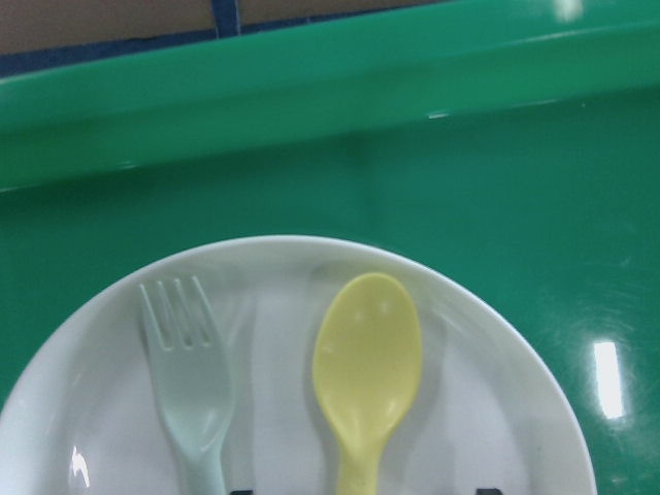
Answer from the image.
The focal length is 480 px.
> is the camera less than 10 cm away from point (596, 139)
no
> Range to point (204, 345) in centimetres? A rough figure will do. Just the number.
15
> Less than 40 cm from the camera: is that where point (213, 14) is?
yes
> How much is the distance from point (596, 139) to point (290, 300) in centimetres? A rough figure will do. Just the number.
11
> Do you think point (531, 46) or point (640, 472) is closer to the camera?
point (531, 46)
